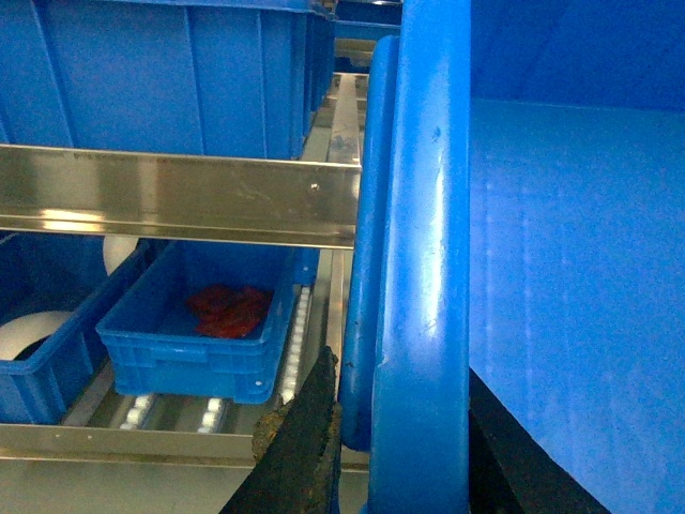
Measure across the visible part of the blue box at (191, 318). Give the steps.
Physical span: about 34.8 cm
Opposite edges: (109, 312), (287, 327)
Span in pixels = sqrt((287 - 109)^2 + (327 - 312)^2) = 179 px
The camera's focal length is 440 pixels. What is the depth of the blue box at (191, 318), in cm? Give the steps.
Distance = focal length * physical span / span in pixels = 440 * 34.8 / 179 = 85.5 cm
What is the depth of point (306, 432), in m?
0.077
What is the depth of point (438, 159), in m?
0.085
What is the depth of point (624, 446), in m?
0.217
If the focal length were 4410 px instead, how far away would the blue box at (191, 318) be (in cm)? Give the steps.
Distance = focal length * physical span / span in pixels = 4410 * 34.8 / 179 = 857.4 cm
